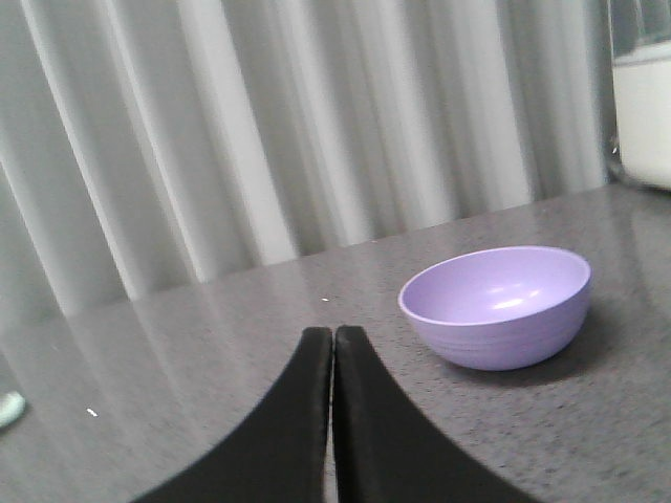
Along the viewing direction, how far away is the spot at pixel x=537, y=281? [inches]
16.5 in
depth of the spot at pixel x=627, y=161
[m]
0.667 m
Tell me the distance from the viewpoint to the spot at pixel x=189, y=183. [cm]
82.2 cm
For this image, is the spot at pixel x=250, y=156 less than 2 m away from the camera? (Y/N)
Y
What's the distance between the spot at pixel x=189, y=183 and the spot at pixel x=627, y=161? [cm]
62.0 cm
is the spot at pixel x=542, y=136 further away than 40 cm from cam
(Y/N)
Y
